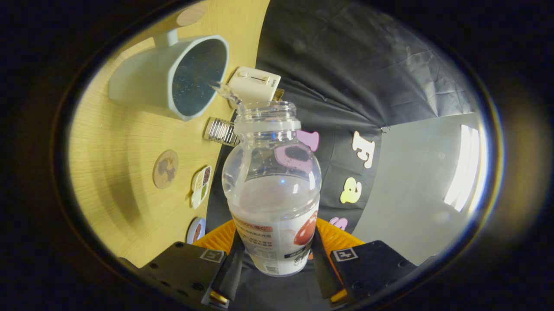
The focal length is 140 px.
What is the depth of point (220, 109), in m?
0.437
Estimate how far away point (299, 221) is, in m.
0.079
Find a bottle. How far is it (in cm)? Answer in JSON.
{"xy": [272, 172], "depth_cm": 7.8}
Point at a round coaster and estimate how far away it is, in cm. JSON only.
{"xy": [166, 166], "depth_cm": 20.3}
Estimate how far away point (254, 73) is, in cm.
35.6
